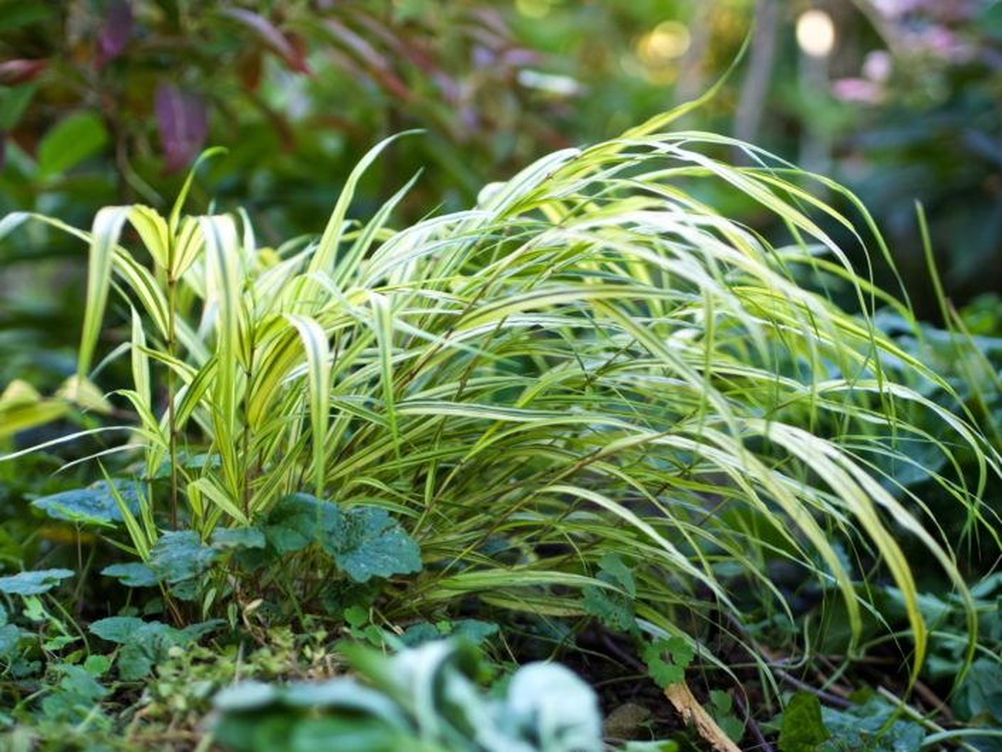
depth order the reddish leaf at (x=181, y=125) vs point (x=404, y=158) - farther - Point (x=404, y=158)
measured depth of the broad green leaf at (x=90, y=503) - 952 mm
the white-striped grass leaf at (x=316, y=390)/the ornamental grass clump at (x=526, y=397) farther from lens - The ornamental grass clump
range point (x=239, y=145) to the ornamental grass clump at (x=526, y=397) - 748 mm
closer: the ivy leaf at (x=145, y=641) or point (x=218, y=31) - The ivy leaf at (x=145, y=641)
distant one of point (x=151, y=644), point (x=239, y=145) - Point (x=239, y=145)
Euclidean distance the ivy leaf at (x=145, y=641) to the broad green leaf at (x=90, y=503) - 134 mm
